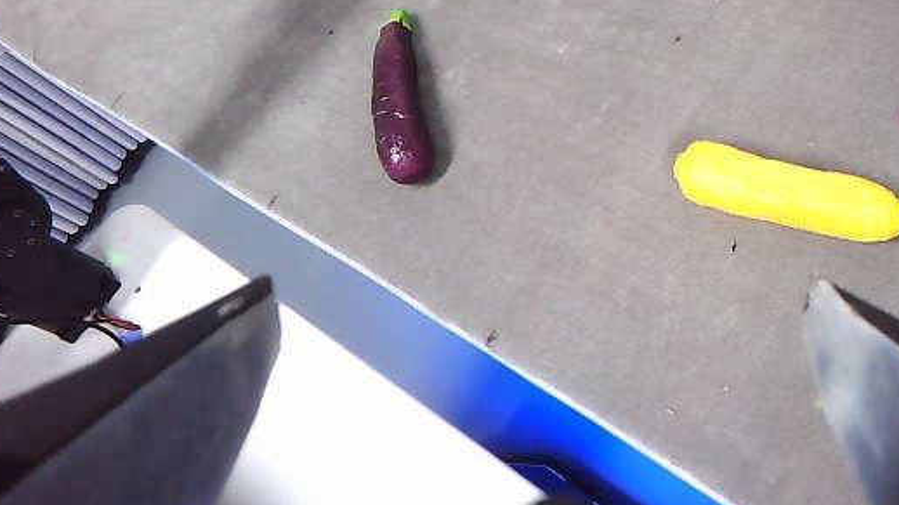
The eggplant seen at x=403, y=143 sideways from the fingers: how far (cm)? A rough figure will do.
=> left: 10
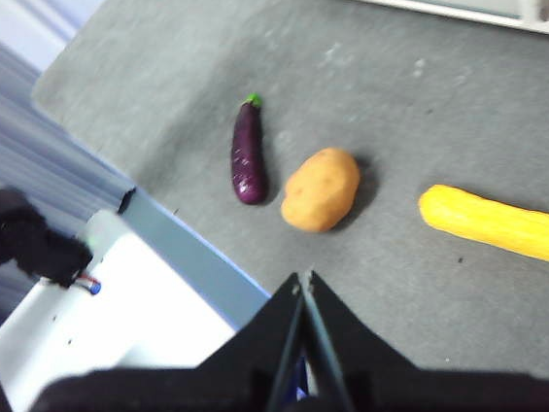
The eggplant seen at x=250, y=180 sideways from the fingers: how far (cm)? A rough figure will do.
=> left: 6
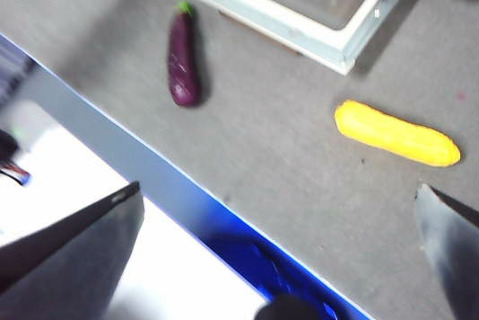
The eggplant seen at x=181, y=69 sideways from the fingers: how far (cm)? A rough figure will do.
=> left: 12
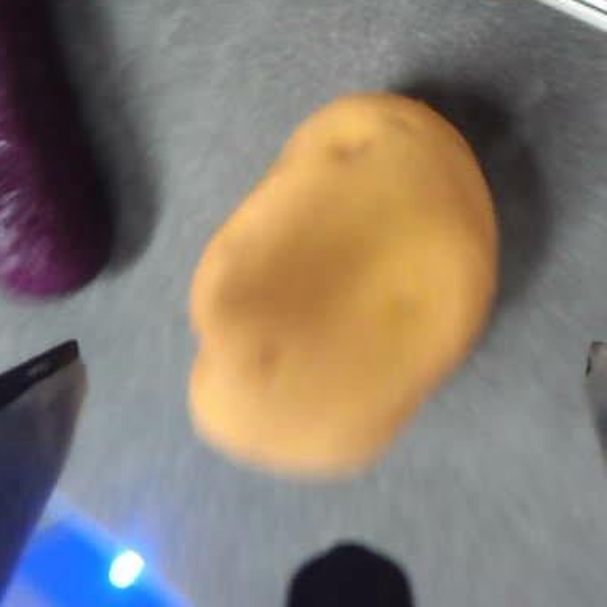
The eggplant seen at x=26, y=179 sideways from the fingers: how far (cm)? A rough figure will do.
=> left: 8
